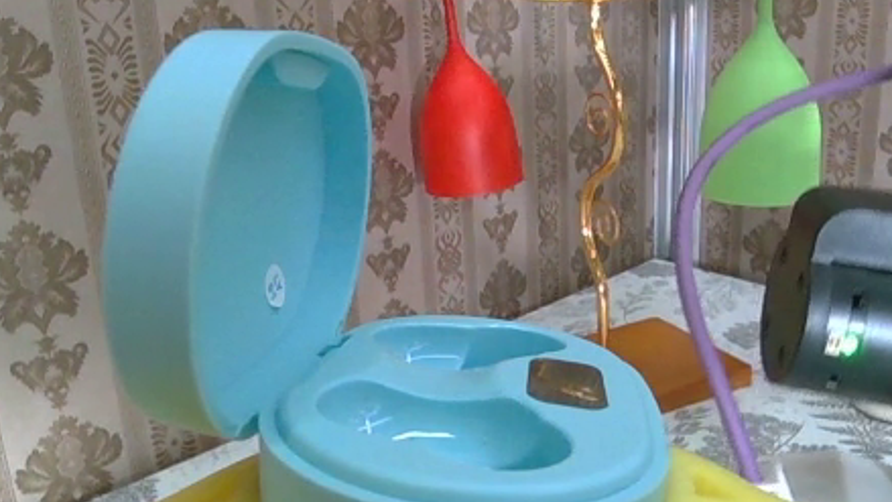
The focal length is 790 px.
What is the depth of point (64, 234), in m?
0.516
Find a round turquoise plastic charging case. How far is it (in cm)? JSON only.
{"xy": [464, 468], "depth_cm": 6.4}
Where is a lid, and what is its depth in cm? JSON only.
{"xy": [242, 173], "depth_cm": 8.3}
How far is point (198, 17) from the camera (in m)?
0.553
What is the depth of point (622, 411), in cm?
7.8
